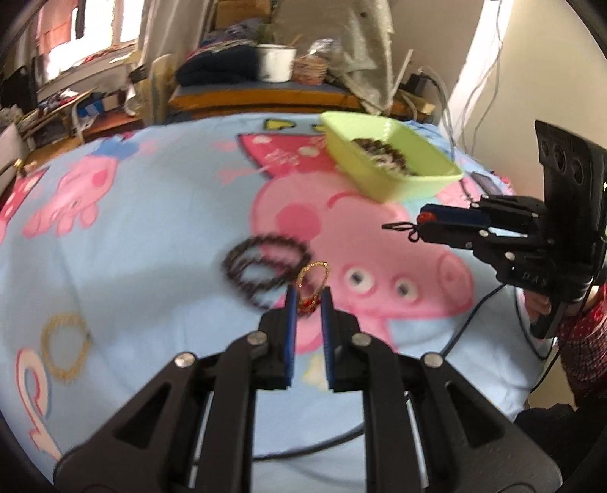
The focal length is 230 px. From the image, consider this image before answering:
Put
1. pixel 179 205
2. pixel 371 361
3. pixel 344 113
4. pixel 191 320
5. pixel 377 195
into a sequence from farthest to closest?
pixel 344 113, pixel 377 195, pixel 179 205, pixel 191 320, pixel 371 361

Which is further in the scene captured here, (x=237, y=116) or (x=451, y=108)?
(x=451, y=108)

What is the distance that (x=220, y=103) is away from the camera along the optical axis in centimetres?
37.8

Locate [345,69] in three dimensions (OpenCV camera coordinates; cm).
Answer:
(9.0, -39.7, 43.6)

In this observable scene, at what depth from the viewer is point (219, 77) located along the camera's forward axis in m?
0.38

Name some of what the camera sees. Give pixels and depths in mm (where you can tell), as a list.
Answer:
- red patterned sleeve (584, 353)
- white pot (275, 63): 385 mm
- green tray (383, 186): 233 mm
- dark bead bracelet (266, 271)
- yellow bead bracelet (65, 353)
- thin gold chain bracelet (314, 271)

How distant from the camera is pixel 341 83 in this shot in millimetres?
475

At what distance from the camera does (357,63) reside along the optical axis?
41.3cm

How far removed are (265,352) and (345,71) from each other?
57.8 centimetres

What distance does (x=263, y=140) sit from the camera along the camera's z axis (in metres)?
0.32

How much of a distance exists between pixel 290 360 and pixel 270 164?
247 millimetres

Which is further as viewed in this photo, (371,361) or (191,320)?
(191,320)

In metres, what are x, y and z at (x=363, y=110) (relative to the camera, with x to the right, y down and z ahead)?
(0.135, -0.312, 0.489)

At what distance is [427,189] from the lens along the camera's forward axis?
0.26 meters

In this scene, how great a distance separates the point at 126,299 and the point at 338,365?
164mm

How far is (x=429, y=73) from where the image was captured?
470mm

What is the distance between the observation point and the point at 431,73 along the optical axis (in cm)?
46.6

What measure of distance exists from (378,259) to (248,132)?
10.68 inches
